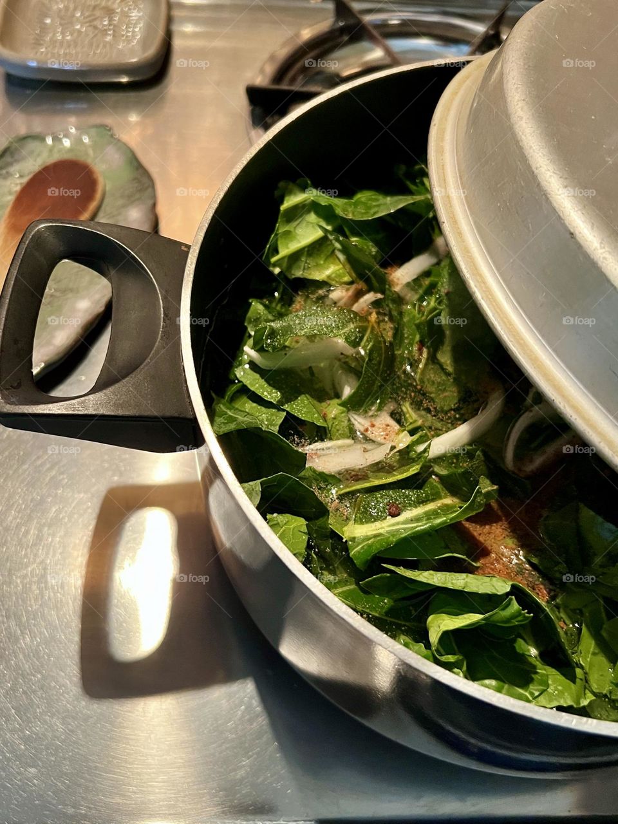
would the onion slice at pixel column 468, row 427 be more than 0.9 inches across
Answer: no
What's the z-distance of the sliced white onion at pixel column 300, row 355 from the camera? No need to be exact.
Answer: approximately 16 inches
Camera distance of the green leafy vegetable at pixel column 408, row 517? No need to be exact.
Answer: approximately 14 inches
